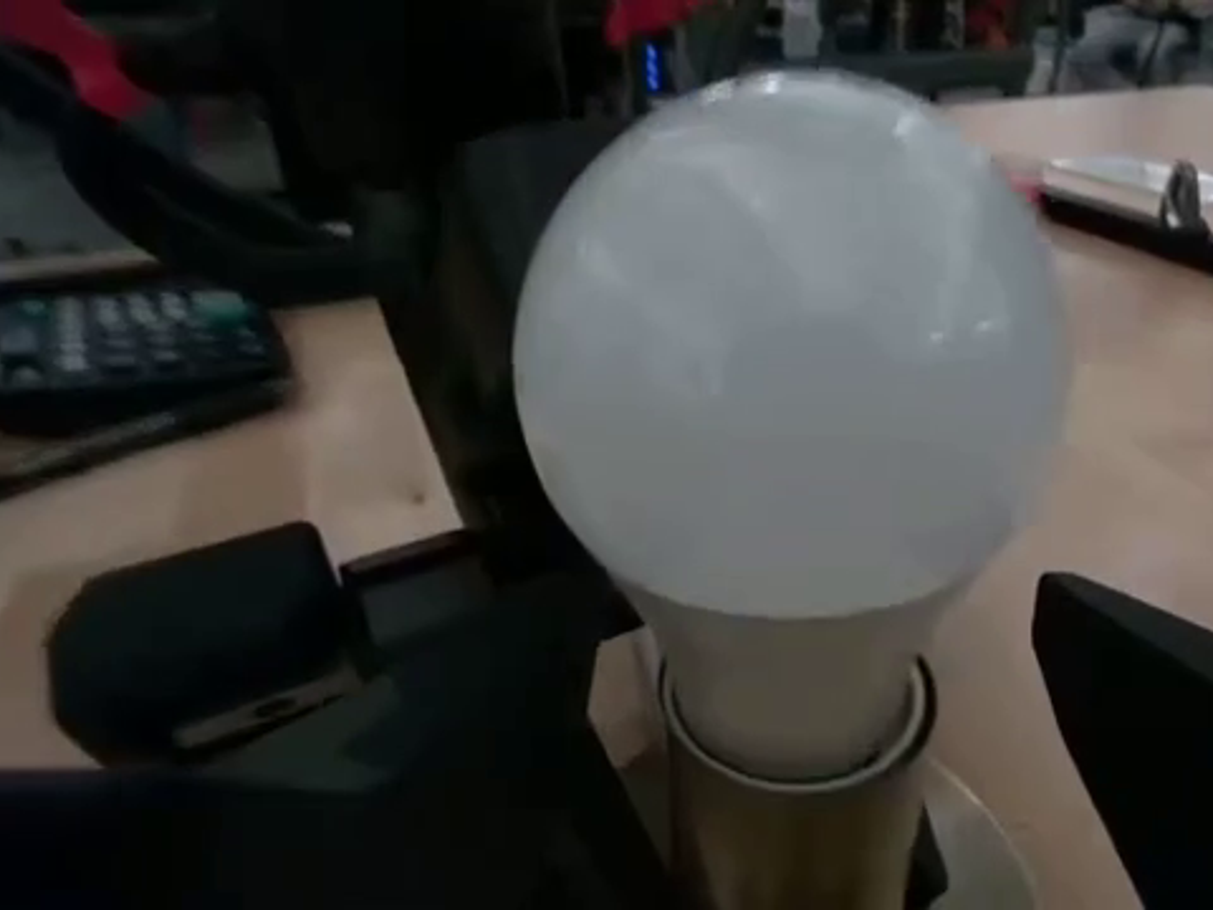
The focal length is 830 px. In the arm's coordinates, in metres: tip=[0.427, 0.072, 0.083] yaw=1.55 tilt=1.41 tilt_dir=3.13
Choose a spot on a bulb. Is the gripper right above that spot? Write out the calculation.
Bulb: at (777, 355)
Going straight down, the gripper lands at: (811, 596)
Offset right in the picture: about -0.005 m
Offset up in the picture: about -0.017 m (measured parallel to the ground, though from here the point appears above the landing spot)
Picture right, in the arm's axes = (cos(yaw), sin(yaw)) = (cos(1.55), sin(1.55)) = (0.021, 1.000)
Picture up, in the arm's axes = (-sin(yaw), cos(yaw)) = (-1.000, 0.021)
Move = offset right * picture right + offset up * picture up = -0.005 * (0.021, 1.000) + (-0.017) * (-1.000, 0.021) = (0.017, -0.005) m
Target = tip + move = (0.427, 0.072) + (0.017, -0.005) = (0.444, 0.067) m
Length of the move = sqrt(0.017^2 + (-0.005)^2) = 0.018 m
Lined up (within 0.02 m)? 0.018 < 0.02, so yes
